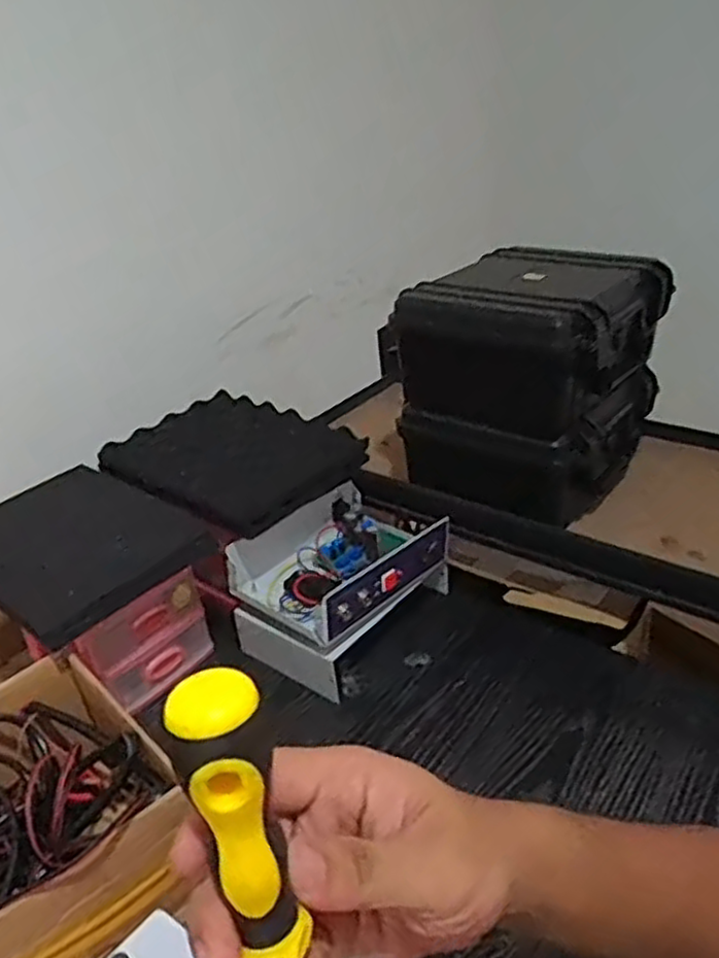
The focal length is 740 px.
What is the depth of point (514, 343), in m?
0.79
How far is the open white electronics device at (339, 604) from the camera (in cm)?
83.7
